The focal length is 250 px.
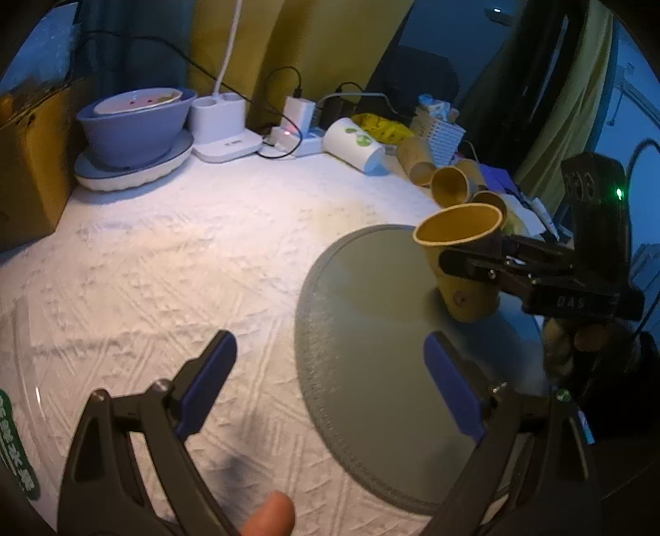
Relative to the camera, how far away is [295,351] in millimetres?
157

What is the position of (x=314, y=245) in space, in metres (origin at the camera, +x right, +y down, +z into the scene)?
(-0.013, -0.020, 0.232)

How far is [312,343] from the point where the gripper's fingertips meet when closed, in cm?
3.8

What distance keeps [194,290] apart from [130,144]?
18.9 cm

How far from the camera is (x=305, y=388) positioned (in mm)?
140

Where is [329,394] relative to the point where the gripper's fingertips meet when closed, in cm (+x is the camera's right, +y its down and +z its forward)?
(0.1, 4.4, 1.2)

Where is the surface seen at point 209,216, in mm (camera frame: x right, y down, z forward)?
(-113, -48, 218)

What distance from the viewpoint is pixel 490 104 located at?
826mm

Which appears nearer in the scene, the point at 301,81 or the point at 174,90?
the point at 174,90

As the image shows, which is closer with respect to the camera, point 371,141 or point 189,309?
point 189,309

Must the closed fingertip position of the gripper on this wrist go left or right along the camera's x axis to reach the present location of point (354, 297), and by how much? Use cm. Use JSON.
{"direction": "right", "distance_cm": 2.1}

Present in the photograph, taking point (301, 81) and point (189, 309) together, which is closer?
point (189, 309)

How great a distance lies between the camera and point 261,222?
0.233 m

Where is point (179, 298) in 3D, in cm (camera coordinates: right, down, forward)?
(-10.5, 2.2, 15.4)

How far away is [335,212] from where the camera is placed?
0.915 feet

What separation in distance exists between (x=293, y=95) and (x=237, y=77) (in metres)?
0.095

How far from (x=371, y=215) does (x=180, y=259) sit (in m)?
0.216

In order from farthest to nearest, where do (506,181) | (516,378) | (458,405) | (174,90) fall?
1. (506,181)
2. (174,90)
3. (516,378)
4. (458,405)

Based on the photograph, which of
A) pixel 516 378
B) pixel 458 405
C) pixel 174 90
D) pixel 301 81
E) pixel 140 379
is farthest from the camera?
pixel 301 81

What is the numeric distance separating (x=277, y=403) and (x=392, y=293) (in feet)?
0.434

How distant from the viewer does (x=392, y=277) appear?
22.9 cm

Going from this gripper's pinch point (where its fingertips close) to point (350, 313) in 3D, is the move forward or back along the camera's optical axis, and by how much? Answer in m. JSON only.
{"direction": "forward", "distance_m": 0.058}

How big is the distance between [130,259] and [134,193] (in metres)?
0.101

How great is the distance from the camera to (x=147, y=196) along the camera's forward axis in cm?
21.0

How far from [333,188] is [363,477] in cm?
30.9

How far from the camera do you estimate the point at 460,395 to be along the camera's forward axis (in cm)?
7.4

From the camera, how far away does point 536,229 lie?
33.6cm
